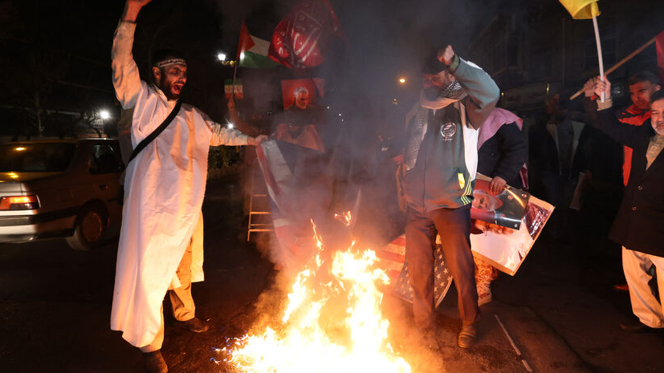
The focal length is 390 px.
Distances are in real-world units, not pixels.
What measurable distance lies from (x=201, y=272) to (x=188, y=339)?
53 centimetres

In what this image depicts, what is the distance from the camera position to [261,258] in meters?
5.30

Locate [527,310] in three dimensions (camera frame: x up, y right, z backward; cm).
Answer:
(-117, 185, -362)

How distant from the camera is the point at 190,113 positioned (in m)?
3.00

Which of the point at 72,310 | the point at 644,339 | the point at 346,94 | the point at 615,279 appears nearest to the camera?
the point at 644,339

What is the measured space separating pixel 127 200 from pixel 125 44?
1.00 metres

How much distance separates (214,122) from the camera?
3294mm

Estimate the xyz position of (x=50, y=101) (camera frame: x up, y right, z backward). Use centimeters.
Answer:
(313, -1036, -1444)

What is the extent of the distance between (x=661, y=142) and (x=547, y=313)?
5.70 ft

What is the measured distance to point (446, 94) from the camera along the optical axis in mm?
2838

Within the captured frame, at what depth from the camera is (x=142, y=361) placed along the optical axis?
9.19ft

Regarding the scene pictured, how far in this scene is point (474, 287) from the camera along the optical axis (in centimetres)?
308

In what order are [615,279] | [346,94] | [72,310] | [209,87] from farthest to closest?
[209,87], [346,94], [615,279], [72,310]

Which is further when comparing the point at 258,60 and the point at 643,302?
the point at 258,60

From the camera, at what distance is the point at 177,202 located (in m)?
2.74

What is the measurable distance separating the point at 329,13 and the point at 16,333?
4835 millimetres

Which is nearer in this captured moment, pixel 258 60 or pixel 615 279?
pixel 615 279

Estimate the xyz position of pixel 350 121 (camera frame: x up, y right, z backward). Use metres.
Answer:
(0.84, 0.24, -4.98)

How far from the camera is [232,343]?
3.02 m

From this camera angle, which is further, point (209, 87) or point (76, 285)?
point (209, 87)

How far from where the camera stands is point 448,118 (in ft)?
9.73

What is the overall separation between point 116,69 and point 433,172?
2.30m

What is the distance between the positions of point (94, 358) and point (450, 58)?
3241 mm
